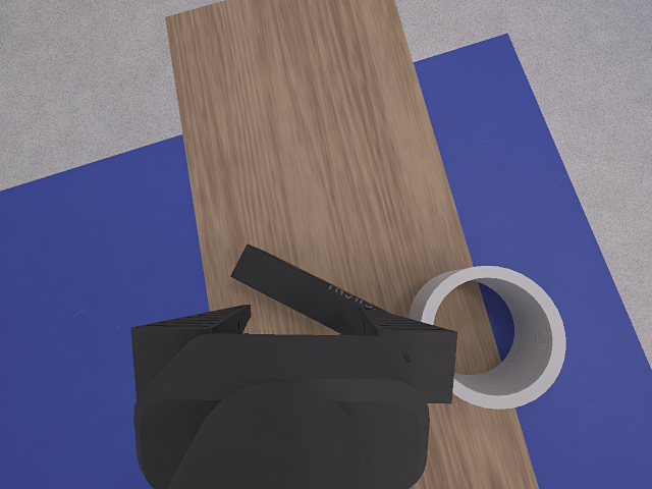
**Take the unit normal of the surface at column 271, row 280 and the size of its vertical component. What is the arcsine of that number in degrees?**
90

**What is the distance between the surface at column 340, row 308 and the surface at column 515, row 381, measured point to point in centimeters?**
13.0

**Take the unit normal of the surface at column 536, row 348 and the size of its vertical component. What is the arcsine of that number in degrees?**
0

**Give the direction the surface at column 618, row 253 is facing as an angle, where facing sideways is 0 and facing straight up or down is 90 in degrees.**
90

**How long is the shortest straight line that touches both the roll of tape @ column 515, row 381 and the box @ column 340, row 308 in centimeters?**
1.4

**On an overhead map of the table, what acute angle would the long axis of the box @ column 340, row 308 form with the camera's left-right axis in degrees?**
26

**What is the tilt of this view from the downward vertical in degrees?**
10

